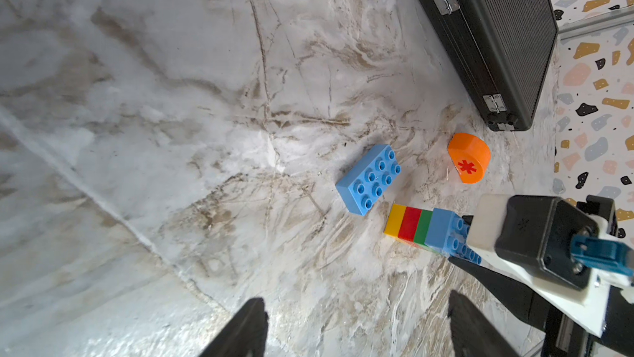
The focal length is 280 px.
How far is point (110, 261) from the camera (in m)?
0.155
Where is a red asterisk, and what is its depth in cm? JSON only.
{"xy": [468, 167], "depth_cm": 37.9}
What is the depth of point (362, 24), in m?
0.278
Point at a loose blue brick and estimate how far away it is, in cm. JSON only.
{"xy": [368, 179], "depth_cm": 25.2}
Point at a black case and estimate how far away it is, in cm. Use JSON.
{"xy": [479, 3], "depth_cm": 30.5}
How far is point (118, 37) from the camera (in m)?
0.158
